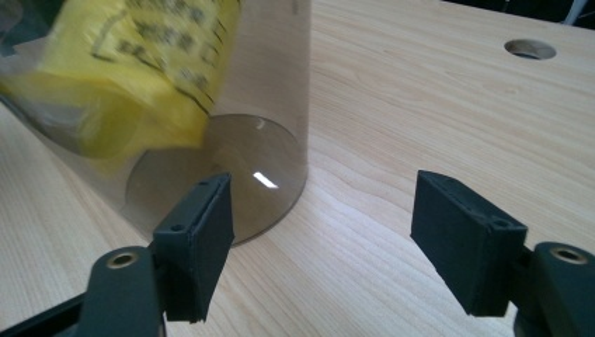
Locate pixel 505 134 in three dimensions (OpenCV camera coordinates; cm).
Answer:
(17.1, -2.8, 24.7)

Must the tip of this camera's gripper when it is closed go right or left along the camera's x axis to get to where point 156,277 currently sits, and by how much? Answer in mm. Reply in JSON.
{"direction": "left", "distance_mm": 38}

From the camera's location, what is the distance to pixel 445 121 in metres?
0.26

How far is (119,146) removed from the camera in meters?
0.12

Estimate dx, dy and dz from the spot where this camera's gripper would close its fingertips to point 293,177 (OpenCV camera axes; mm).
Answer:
(-11, -1, 82)

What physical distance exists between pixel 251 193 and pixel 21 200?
20.1cm

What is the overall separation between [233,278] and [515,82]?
315 mm

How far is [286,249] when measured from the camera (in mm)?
190

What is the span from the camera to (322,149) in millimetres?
249

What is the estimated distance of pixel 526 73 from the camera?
30.5 cm

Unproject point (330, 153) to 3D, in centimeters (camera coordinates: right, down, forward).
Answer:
(2.7, -1.2, 24.4)

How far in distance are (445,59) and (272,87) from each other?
27.4cm

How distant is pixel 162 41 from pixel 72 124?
54 millimetres

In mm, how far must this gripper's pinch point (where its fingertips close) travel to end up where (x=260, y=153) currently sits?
52

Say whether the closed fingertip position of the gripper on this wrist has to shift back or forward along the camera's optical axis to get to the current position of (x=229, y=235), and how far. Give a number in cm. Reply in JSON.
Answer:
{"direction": "back", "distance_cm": 2.0}

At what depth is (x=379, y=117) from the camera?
272mm

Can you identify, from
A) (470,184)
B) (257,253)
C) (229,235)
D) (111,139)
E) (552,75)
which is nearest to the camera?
(229,235)

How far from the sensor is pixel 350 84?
0.31 meters

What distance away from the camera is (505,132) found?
24.8 centimetres

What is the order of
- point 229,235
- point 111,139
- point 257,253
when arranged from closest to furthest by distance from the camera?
1. point 229,235
2. point 111,139
3. point 257,253

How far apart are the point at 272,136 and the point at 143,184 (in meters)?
0.06

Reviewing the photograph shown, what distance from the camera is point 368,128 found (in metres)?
0.26

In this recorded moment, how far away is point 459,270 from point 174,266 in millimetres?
65

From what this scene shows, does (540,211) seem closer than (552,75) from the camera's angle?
Yes

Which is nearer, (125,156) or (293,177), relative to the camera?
(125,156)

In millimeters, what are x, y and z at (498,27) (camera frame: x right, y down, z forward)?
(254, -177, 380)

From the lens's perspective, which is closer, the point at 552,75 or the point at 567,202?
the point at 567,202
